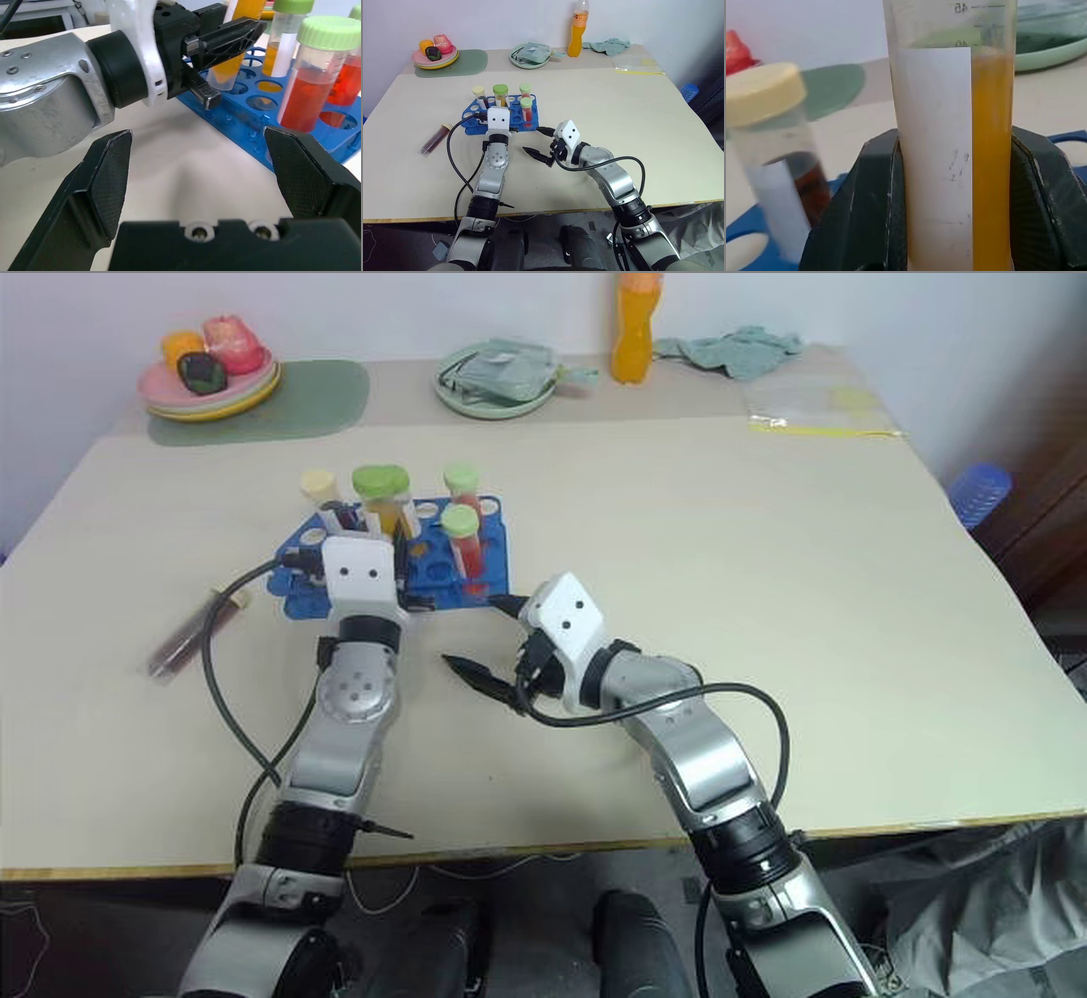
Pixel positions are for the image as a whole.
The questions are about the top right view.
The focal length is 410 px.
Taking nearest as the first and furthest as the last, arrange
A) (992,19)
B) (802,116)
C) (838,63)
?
(992,19) < (802,116) < (838,63)

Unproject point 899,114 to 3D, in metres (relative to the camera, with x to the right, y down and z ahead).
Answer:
(-0.002, -0.004, 0.083)

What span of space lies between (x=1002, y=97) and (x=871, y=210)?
32 millimetres

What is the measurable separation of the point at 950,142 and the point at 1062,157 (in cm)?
2.1

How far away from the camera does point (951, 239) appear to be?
3.27 inches

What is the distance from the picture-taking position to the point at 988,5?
7.2cm

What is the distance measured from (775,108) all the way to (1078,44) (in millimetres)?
348

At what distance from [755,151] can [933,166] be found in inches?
3.64

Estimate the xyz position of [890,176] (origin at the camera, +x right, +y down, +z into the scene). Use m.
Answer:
(-0.003, 0.007, 0.074)

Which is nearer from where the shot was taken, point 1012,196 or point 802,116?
point 1012,196

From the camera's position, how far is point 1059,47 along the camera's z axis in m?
0.40

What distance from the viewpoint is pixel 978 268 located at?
8.5 centimetres

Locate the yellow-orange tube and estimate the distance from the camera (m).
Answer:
(953, 123), 0.076 m

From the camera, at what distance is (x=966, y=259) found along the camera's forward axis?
8.4 centimetres

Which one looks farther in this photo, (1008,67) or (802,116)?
(802,116)

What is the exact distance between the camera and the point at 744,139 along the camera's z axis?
14.6cm

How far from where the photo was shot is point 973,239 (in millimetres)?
83

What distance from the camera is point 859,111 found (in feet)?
1.40
